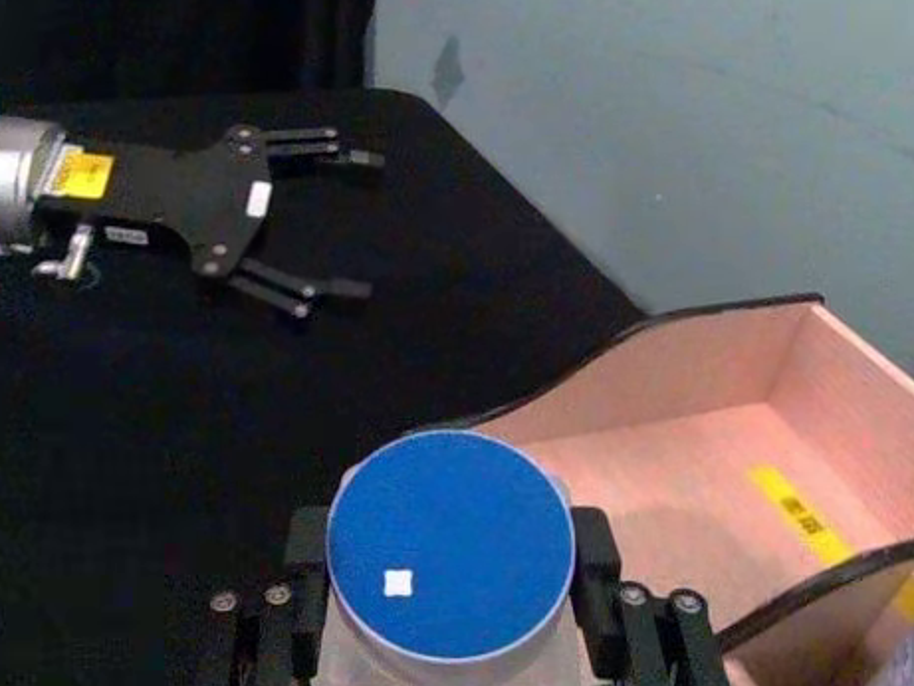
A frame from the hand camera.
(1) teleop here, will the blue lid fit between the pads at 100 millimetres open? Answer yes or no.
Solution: yes
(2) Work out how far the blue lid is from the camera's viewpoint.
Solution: 143 millimetres
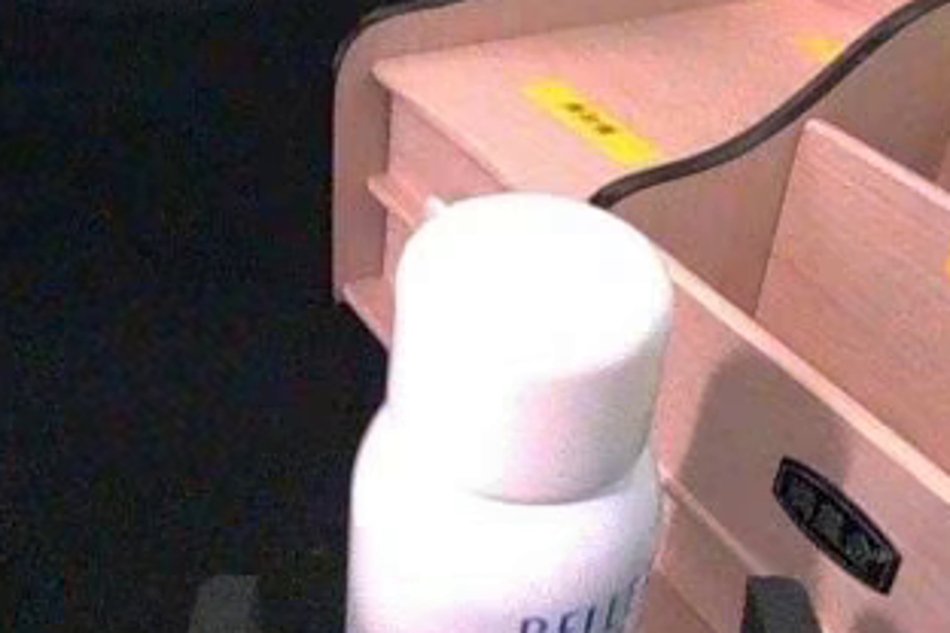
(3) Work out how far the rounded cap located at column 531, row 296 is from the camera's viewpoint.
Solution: 144 millimetres
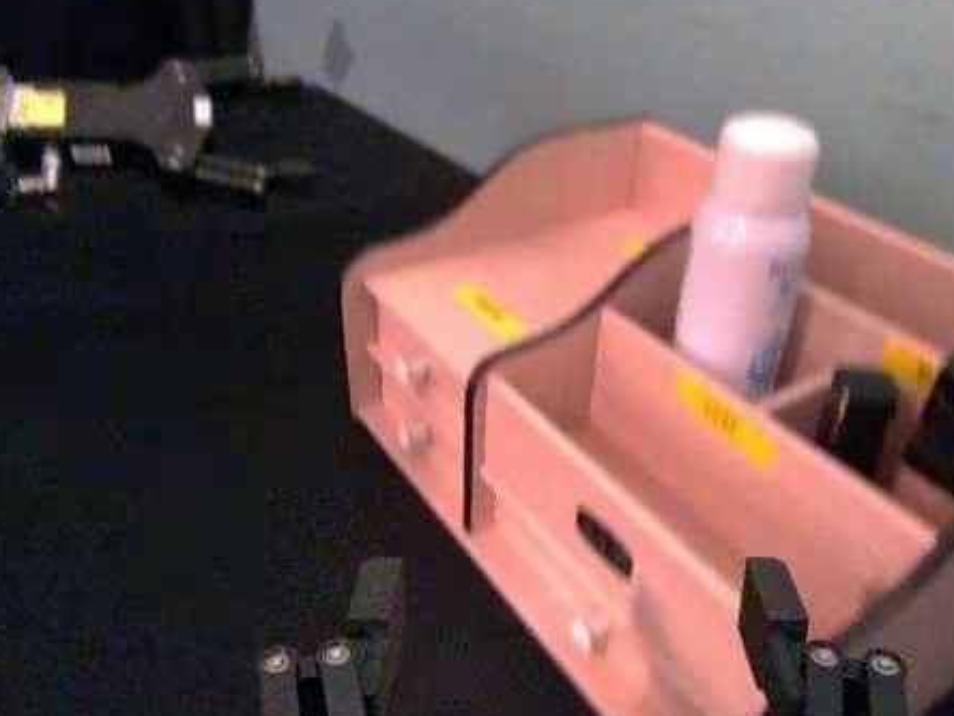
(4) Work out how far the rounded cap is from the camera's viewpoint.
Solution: 288 millimetres
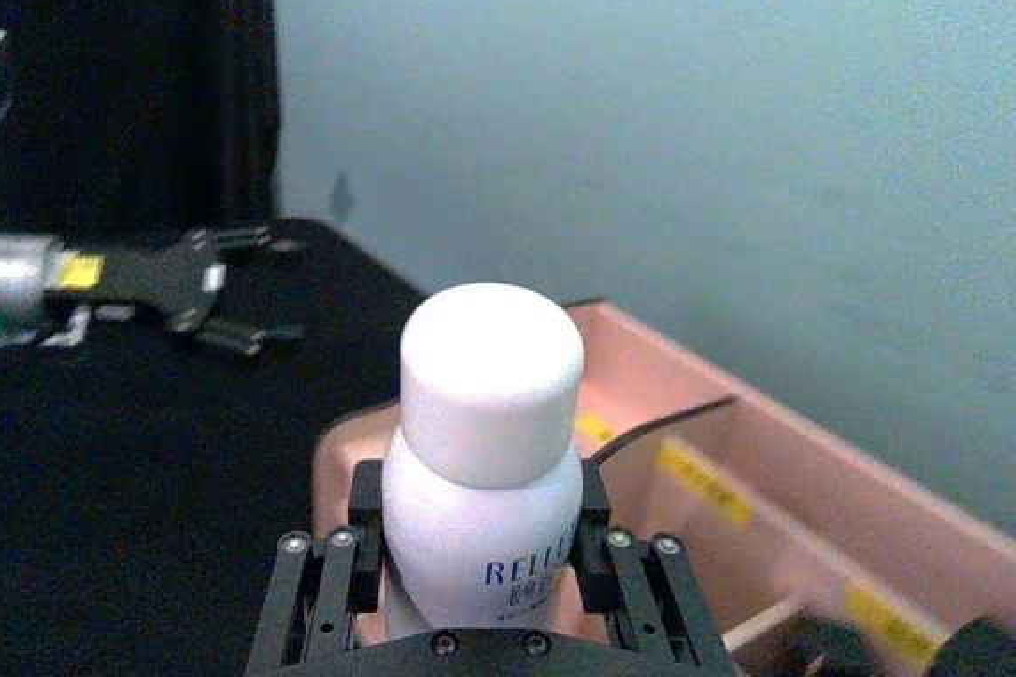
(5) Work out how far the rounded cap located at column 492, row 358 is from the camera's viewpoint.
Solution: 119 millimetres
